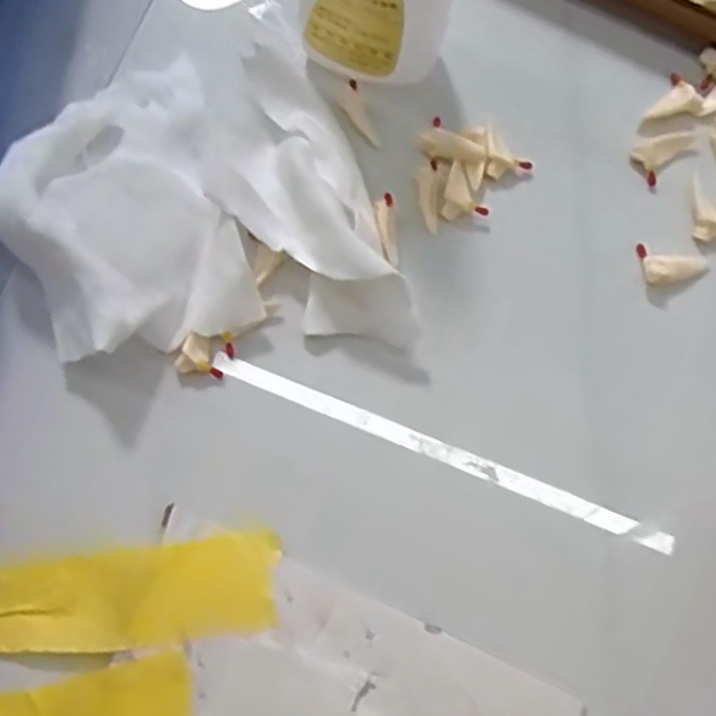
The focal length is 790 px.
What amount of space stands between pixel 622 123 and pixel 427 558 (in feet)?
0.381

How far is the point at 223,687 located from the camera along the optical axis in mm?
161

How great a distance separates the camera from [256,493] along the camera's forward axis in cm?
17.3

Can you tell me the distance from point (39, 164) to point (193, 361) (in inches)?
2.17

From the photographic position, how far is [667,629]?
0.173 m

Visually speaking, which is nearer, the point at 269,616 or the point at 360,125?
the point at 269,616

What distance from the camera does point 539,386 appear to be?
18.5 centimetres

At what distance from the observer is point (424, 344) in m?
0.183

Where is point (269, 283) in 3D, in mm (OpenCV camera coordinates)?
(-21, -17, 182)

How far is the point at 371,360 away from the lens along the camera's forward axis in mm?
183

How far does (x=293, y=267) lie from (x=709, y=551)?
0.111 m

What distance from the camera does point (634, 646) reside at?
0.172m

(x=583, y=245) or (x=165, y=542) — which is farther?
(x=583, y=245)

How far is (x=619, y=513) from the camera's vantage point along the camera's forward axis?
0.586 ft

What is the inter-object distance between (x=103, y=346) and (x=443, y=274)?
0.079 meters

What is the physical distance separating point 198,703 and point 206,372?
2.74 inches

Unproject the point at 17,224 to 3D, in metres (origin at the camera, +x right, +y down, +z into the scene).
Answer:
(-0.072, -0.028, 0.162)

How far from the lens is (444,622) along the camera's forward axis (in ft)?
0.565

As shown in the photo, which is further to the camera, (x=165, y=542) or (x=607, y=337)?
(x=607, y=337)

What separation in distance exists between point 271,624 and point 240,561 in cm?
1.5

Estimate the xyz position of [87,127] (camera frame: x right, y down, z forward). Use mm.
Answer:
(-64, -54, 183)
